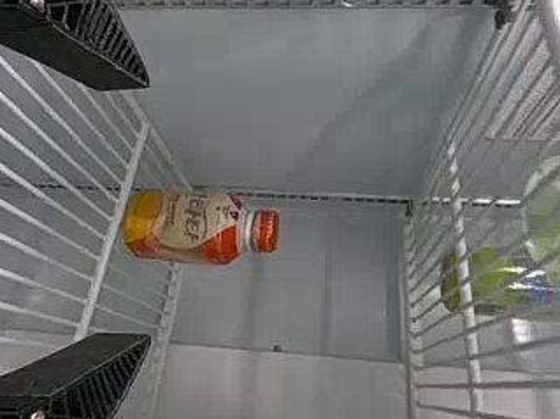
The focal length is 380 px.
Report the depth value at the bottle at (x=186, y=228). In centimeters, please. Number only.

31.4

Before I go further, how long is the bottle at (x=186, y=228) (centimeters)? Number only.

12.8

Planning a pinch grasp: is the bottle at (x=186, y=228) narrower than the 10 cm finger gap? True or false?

true

